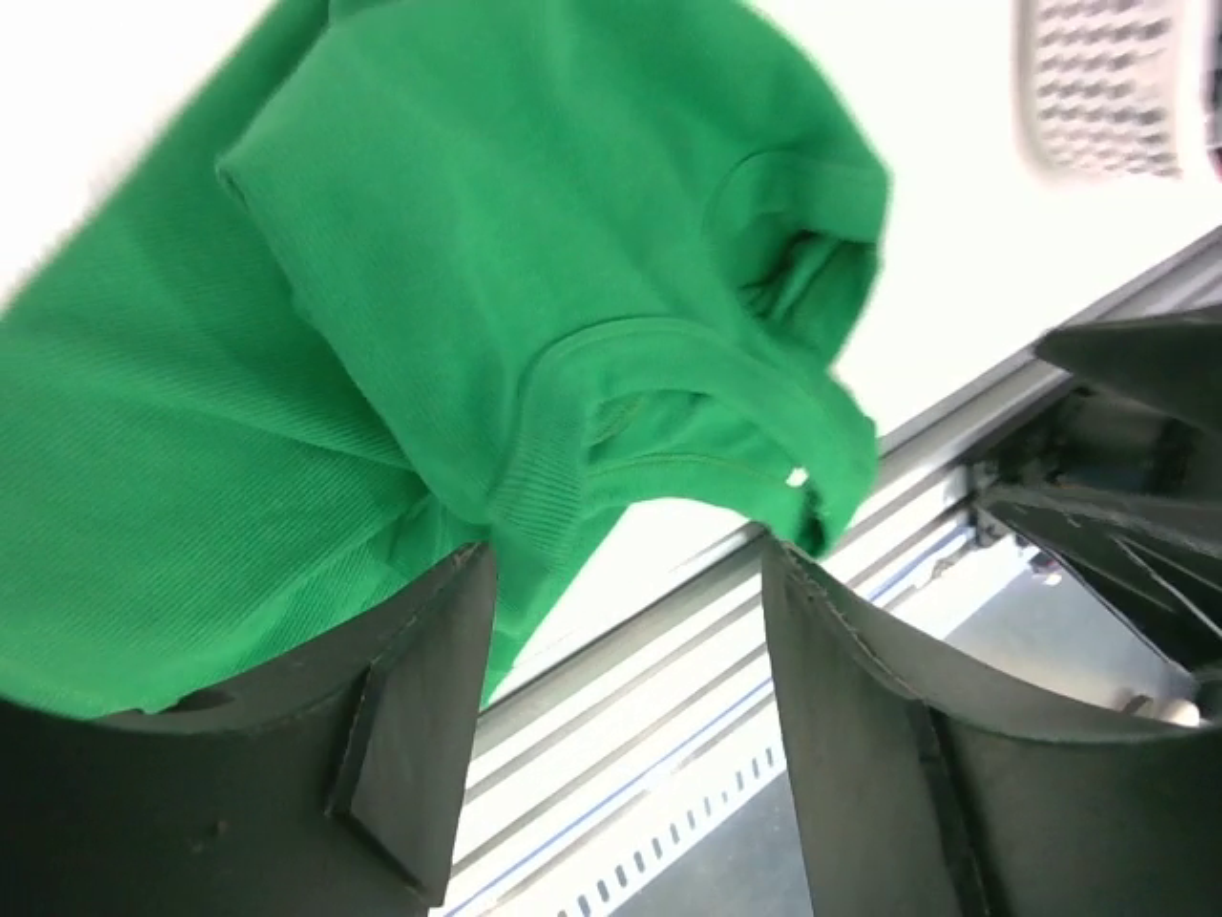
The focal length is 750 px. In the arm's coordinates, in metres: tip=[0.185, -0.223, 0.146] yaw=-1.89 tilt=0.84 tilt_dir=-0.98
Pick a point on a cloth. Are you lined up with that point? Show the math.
Cloth: at (503, 272)
Going straight down, the gripper lands at: (529, 503)
Error right in the image: about 0.008 m (measured parallel to the ground, though from here the point appears left of the landing spot)
Error up in the image: about 0.055 m
Image right, in the arm's axes = (cos(yaw), sin(yaw)) = (cos(-1.89), sin(-1.89)) = (-0.314, -0.949)
Image up, in the arm's axes = (-sin(yaw), cos(yaw)) = (0.949, -0.314)
Move = error right * image right + error up * image up = 0.008 * (-0.314, -0.949) + 0.055 * (0.949, -0.314) = (0.050, -0.025) m
New position = tip + move = (0.185, -0.223) + (0.050, -0.025) = (0.235, -0.248) m
Distance to move = sqrt(0.050^2 + (-0.025)^2) = 0.056 m
Lined up (within 0.02 m)? 0.056 >= 0.02, so no
